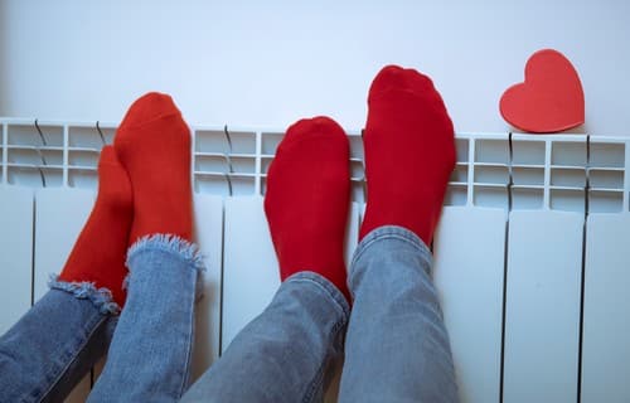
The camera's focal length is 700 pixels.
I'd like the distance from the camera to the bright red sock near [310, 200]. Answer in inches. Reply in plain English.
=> Maybe 32.5 in.
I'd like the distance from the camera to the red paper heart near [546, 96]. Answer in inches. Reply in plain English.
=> Maybe 29.6 in.
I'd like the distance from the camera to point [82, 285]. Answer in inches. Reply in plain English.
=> Maybe 30.9 in.
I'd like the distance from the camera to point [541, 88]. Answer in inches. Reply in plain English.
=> Maybe 29.7 in.
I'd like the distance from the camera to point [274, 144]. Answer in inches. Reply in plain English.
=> Maybe 31.5 in.
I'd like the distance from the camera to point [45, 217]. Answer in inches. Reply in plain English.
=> Maybe 31.7 in.
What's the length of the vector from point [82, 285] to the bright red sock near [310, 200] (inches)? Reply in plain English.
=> Just about 10.8 in.
